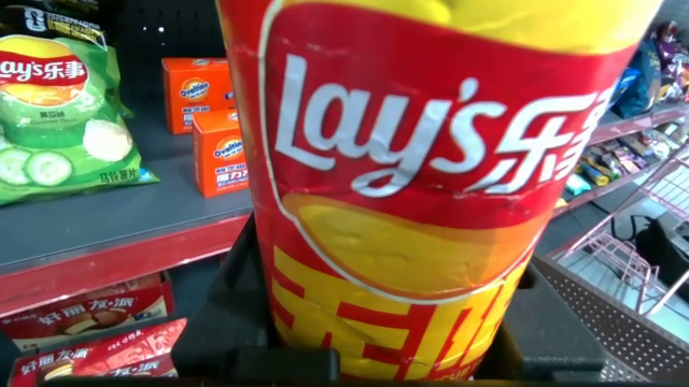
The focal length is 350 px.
Q: Compute the norm of the vector from the point at (214, 155) to the point at (192, 90). Measure in inches. Use a full sentence.
A: The distance of the point at (214, 155) from the point at (192, 90) is about 5.2 inches.
Q: Which has the larger depth value, the point at (559, 364) or the point at (192, 90)? Use a full sentence.
A: In terms of distance to the camera, between the point at (559, 364) and the point at (192, 90) the larger belongs to the point at (192, 90).
Q: Distance of the point at (95, 134) from the lens, in inches? Use a full sentence.
A: The camera is separated from the point at (95, 134) by 14.8 inches.
Q: What is the depth value of the point at (134, 291), in inches? Use a full sentence.
A: In camera coordinates, the point at (134, 291) has a depth of 25.1 inches.
Q: The point at (622, 97) is further than the point at (214, 155) by how much, in inches? Use a full sentence.
A: The distance from the camera to the point at (622, 97) exceeds that to the point at (214, 155) by 24.4 inches.
Q: How long would a straight line from the point at (559, 364) to the point at (134, 291) be, in inches? Use a full sentence.
A: The point at (559, 364) and the point at (134, 291) are 28.2 inches apart.
